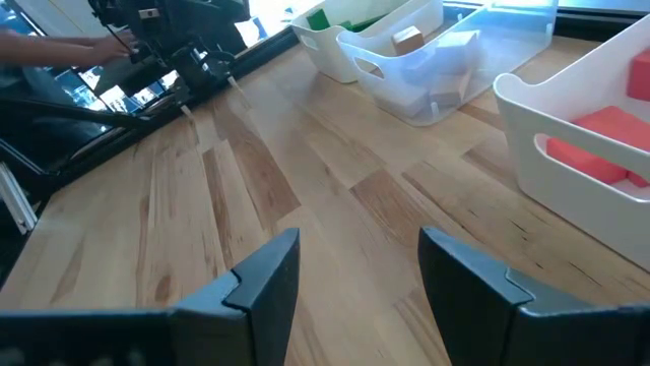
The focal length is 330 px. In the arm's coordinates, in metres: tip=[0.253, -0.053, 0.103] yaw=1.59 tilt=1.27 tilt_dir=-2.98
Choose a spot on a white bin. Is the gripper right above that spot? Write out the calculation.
White bin: at (605, 208)
Spot straight below the gripper: below the image
Error right in the image ≈ 0.107 m
Error up in the image ≈ 0.050 m
Image right, in the arm's axes = (cos(yaw), sin(yaw)) = (cos(1.59), sin(1.59)) = (-0.019, 1.000)
Image up, in the arm's axes = (-sin(yaw), cos(yaw)) = (-1.000, -0.019)
Move = error right × image right + error up × image up = 0.107 × (-0.019, 1.000) + 0.050 × (-1.000, -0.019) = (-0.052, 0.106) m
New position = tip + move = (0.253, -0.053) + (-0.052, 0.106) = (0.201, 0.053) m
Distance to move = √((-0.052)² + 0.106²) = 0.118 m
Lined up (within 0.02 m)? 0.118 ≥ 0.02, so no
